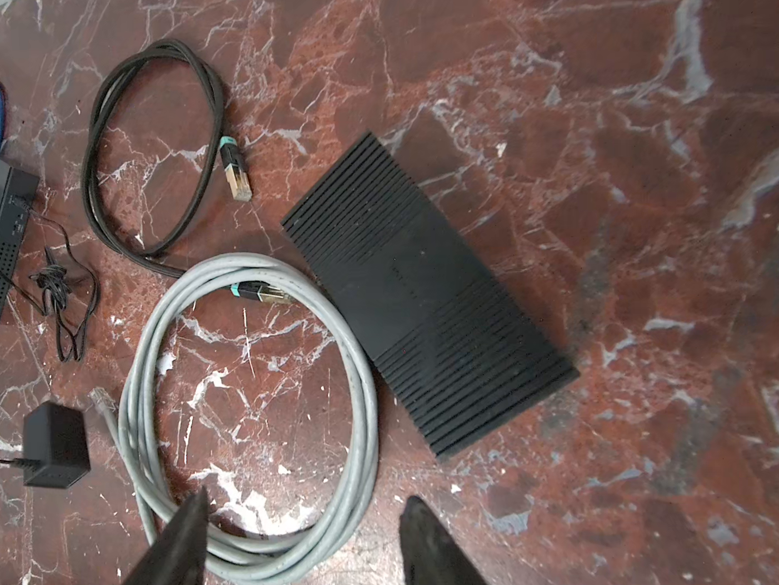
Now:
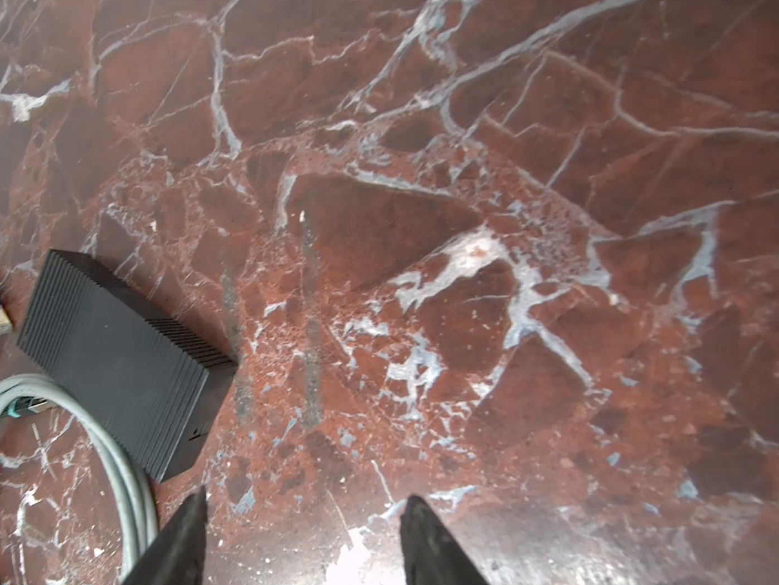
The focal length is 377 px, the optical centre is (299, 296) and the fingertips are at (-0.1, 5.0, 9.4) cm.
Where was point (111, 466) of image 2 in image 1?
[360, 406]
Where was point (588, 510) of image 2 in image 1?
out of view
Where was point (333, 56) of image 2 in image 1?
out of view
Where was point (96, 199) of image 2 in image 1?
[420, 87]
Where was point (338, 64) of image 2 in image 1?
out of view
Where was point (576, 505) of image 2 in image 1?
out of view
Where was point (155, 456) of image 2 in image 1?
[435, 427]
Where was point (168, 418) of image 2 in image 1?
[478, 396]
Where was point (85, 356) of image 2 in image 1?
[378, 275]
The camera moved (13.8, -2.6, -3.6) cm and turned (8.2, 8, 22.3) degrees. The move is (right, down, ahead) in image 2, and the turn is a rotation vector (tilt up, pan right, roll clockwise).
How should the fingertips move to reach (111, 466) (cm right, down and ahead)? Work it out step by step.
Same point in image 1: (360, 406)
Lens distortion: small
With the camera's turn undone = (360, 406) rotated by (-8.2, -8, -22.3) degrees = (358, 440)
Disparity in x = 358 − 111 = 247 px
Pixels from centre = 358 − 299 = 59 px
Depth = (focal length × move right − pixels from centre × move ahead) / disparity = (377 × 13.8 − 59 × (-3.6)) / 247 = (5202.6 − (-212.4)) / 247 = 5415 / 247 = 21.9 cm
Right of the camera ≈ -10.9 cm
Down from the camera ≈ 9.2 cm
Offset = (right, down, depth) − fingertips = (-10.9, 9.2, 21.9) − (-0.1, 5.0, 9.4) = (-10.8, 4.2, 12.5) cm
Between the fingers? no
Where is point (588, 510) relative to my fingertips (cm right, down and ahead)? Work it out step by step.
Same point in image 1: out of view, so can't triangulate
Depth by eye ≈ 15.2 cm
Right of the camera ≈ 11.7 cm
Down from the camera ≈ 8.1 cm
Offset = (right, down, depth) − fingertips = (11.7, 8.1, 15.2) − (-0.1, 5.0, 9.4) = (11.8, 3.1, 5.8) cm
Between the fingers? no
